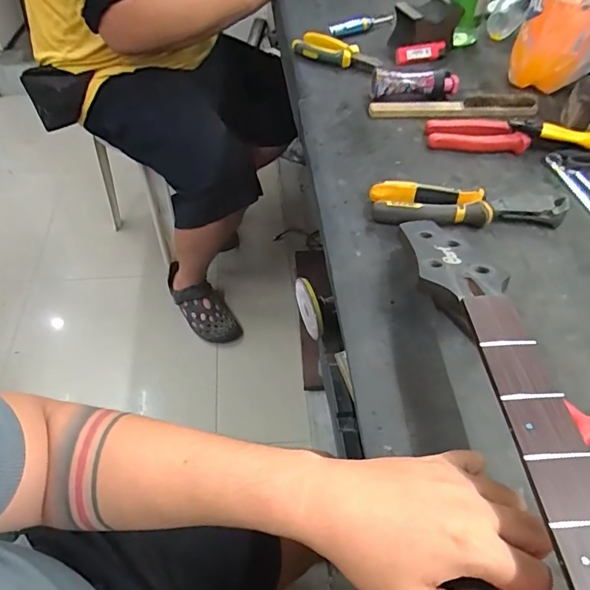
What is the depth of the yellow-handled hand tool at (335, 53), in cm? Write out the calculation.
Opposite edges: (292, 40), (379, 65)
Physical size across the line of sight ≈ 14.4 cm
Size in pixels = √((379 - 292)² + (65 - 40)²) = 91 px
Focal length ≈ 450 px
Depth = focal length · physical size / size in pixels = 450 · 14.4 / 91 = 71.2 cm
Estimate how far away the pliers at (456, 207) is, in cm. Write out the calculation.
Opposite edges: (368, 202), (567, 209)
Physical size across the line of sight ≈ 22.4 cm
Size in pixels = √((567 - 368)² + (209 - 202)²) = 199 px
Depth = focal length · physical size / size in pixels = 450 · 22.4 / 199 = 50.7 cm
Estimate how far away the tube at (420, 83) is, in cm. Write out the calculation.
Opposite edges: (371, 85), (459, 85)
Physical size across the line of sight ≈ 12.6 cm
Size in pixels = 459 - 371 = 88 px
Depth = focal length · physical size / size in pixels = 450 · 12.6 / 88 = 64.4 cm
